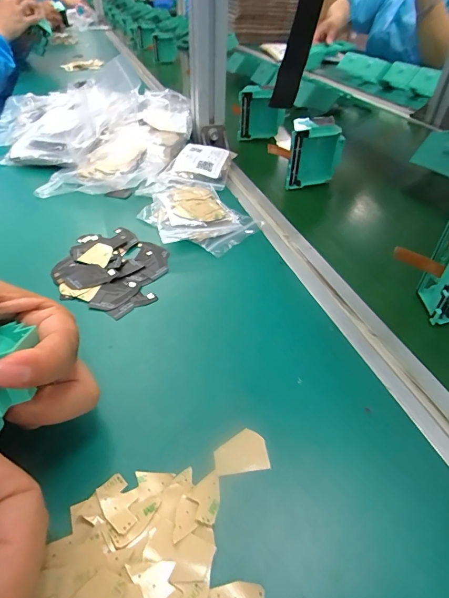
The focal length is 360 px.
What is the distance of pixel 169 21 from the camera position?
1.861 meters

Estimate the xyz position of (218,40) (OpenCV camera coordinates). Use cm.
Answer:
(-0.7, -32.8, 45.1)

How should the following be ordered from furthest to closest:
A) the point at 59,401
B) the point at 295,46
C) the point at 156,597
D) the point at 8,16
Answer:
1. the point at 8,16
2. the point at 295,46
3. the point at 59,401
4. the point at 156,597

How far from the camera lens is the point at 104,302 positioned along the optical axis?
28.6 cm

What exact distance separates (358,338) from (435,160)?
33.2cm

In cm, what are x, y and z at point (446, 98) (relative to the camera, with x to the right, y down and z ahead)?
(38.7, -35.0, 62.1)

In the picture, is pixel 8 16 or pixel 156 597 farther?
pixel 8 16

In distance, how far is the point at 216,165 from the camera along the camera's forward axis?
44.9 centimetres

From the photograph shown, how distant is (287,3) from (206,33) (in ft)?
3.591

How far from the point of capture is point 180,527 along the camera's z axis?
169 mm

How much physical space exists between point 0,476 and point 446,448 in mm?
223

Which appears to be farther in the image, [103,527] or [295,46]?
[295,46]

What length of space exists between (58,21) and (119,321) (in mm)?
1663

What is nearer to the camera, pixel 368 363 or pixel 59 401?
pixel 59 401

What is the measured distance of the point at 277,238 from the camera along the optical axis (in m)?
0.362

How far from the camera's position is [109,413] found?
0.727 ft

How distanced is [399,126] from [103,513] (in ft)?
2.749

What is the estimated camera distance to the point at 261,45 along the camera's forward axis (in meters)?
1.334

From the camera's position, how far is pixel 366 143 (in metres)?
0.616

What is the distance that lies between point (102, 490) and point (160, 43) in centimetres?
127.3

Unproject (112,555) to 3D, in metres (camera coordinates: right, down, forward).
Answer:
(-0.050, 0.115, 0.159)

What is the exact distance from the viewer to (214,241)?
0.343 meters

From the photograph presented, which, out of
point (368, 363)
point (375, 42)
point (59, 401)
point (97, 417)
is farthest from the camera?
point (375, 42)
